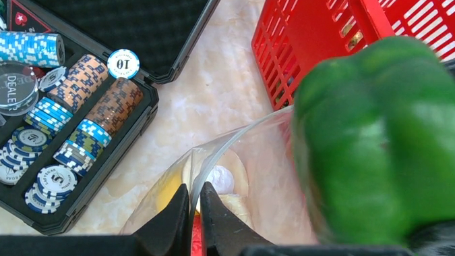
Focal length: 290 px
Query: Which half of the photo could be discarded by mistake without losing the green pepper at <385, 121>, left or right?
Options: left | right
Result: left
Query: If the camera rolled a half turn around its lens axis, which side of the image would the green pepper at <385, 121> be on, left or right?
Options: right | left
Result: left
